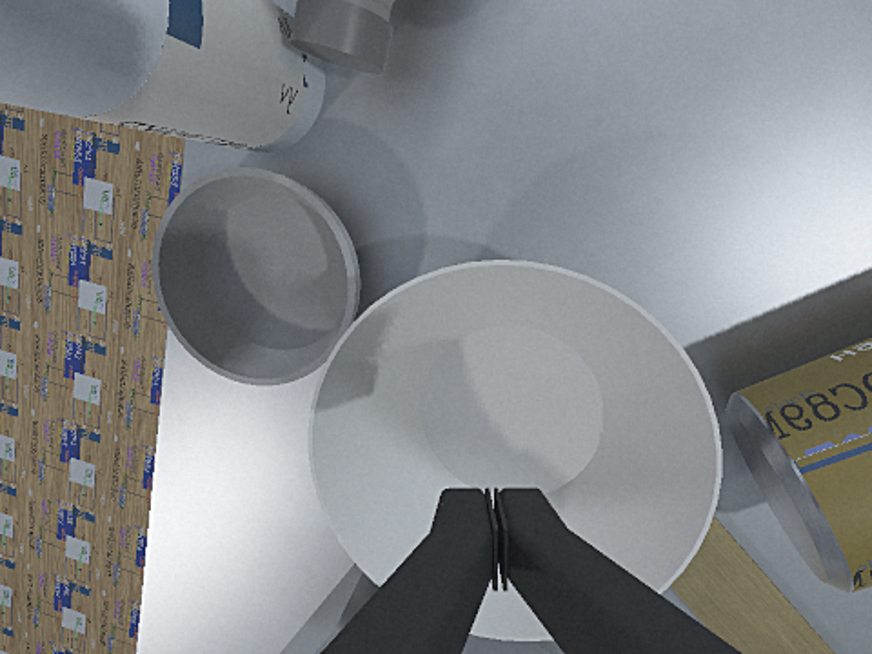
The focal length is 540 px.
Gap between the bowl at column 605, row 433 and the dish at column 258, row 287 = 0.016 metres
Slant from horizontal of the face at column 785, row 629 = 0 degrees
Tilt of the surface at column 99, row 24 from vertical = 24 degrees
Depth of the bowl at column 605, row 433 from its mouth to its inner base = 0.045 metres
